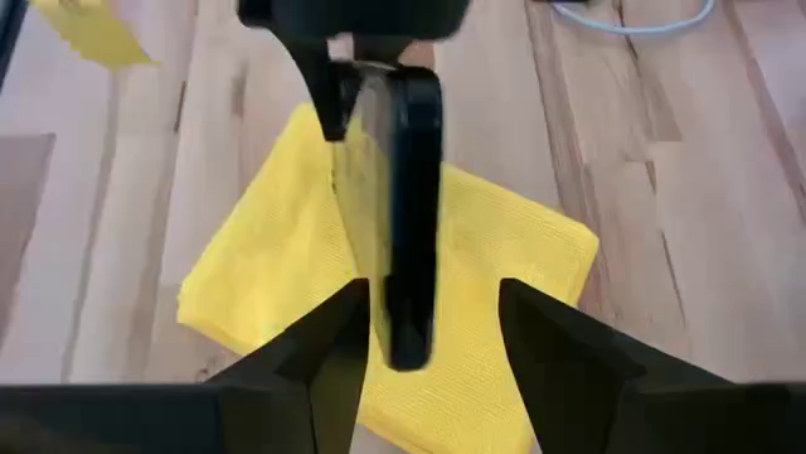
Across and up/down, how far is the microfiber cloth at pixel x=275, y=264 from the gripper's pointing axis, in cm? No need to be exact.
8 cm left, 4 cm down
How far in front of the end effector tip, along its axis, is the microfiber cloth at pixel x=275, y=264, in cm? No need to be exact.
approximately 11 cm
